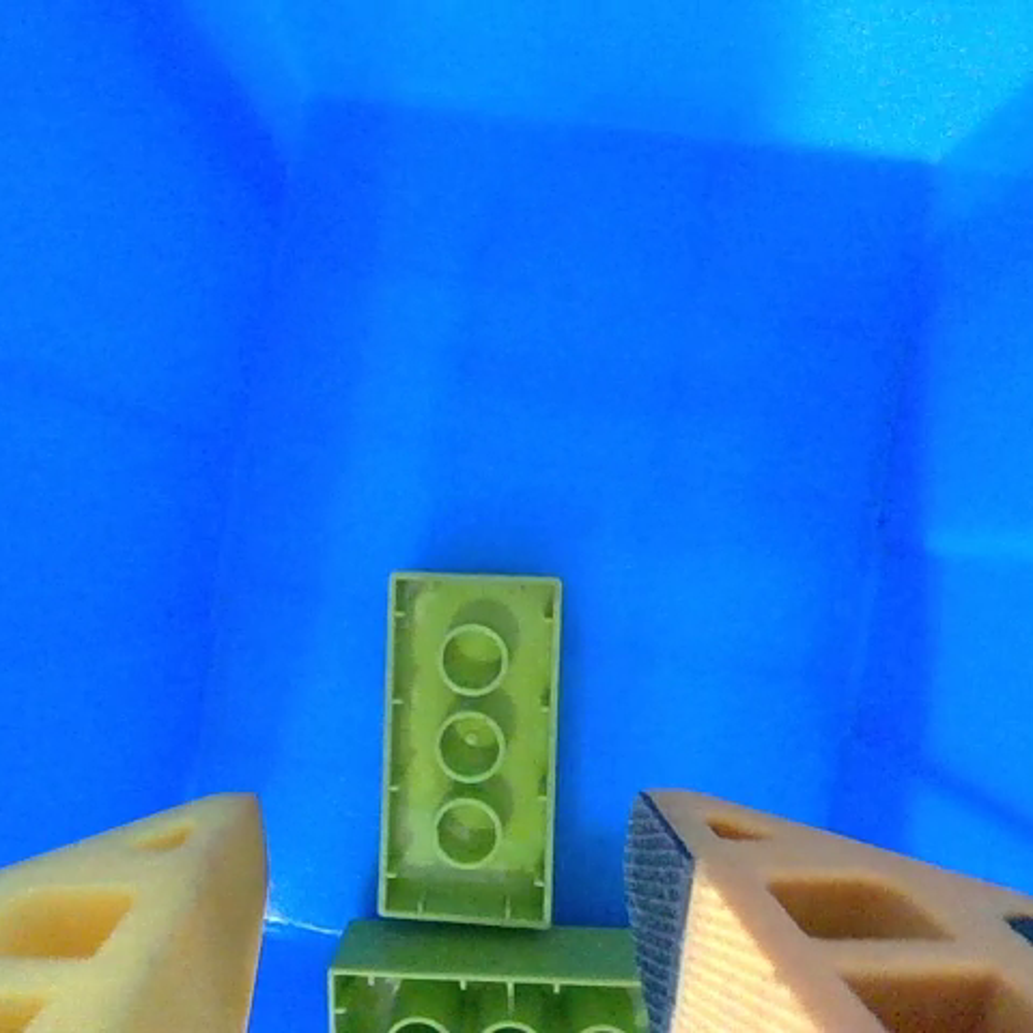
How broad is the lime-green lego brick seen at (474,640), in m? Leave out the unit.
0.031
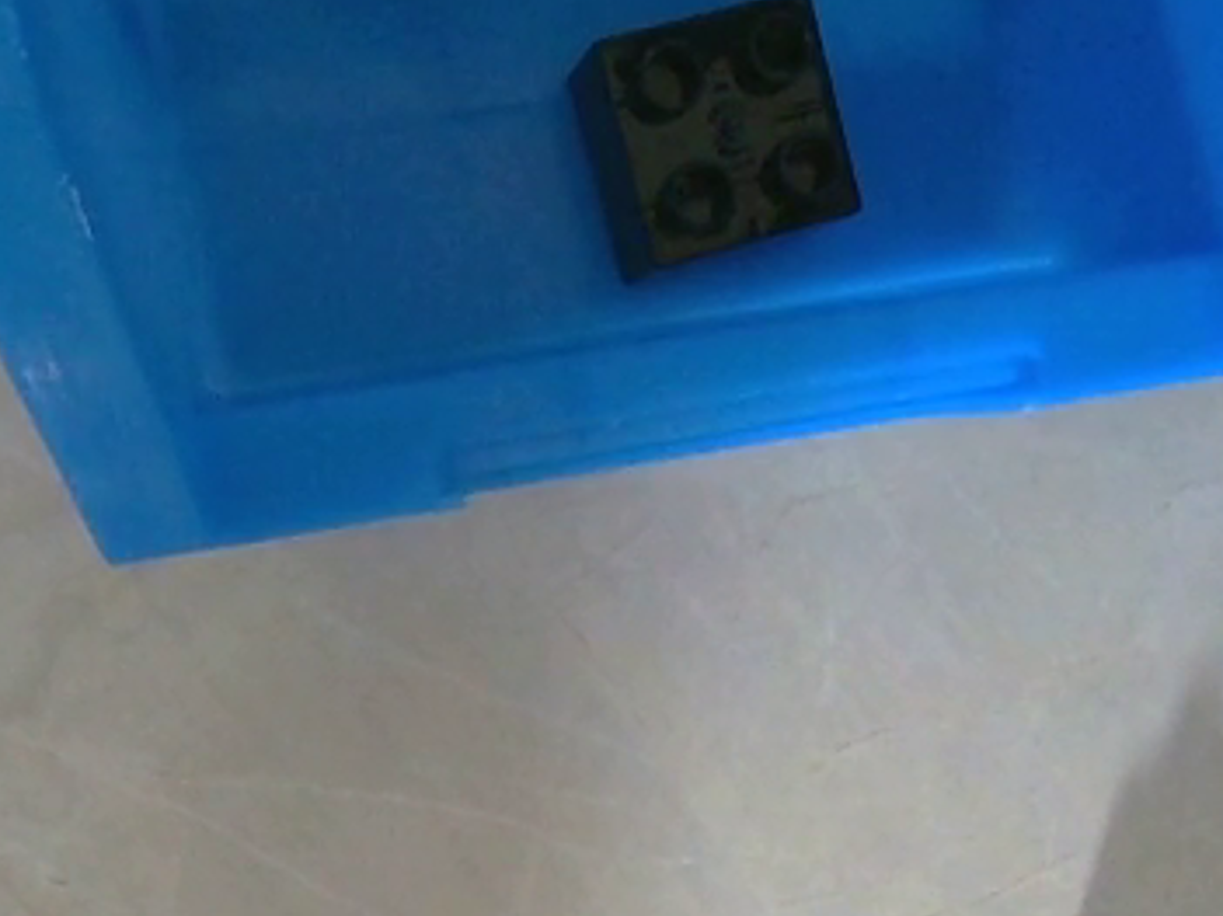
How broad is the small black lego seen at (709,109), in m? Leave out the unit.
0.035
